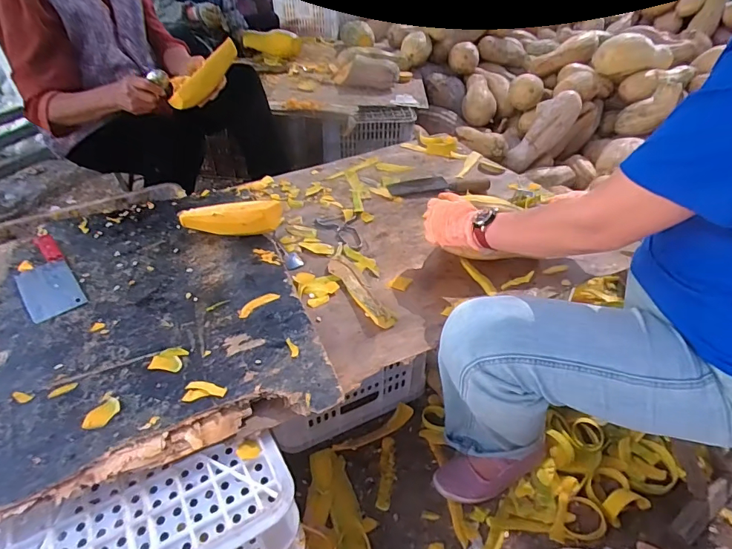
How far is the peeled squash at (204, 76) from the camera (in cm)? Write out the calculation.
Opposite edges: (168, 103), (237, 53)
Real span across the view ≈ 18.8 cm
Span in the image = sqrt((237 - 168)^2 + (103 - 53)^2) = 85 px
Focal length ≈ 440 px
Distance from the camera = focal length * real span / span in the image = 440 * 18.8 / 85 = 97.3 cm
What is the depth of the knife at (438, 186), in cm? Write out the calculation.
Opposite edges: (387, 188), (490, 183)
Real span across the view ≈ 26.1 cm
Span in the image = sqrt((490 - 387)^2 + (188 - 183)^2) = 103 px
Distance from the camera = focal length * real span / span in the image = 440 * 26.1 / 103 = 111.5 cm
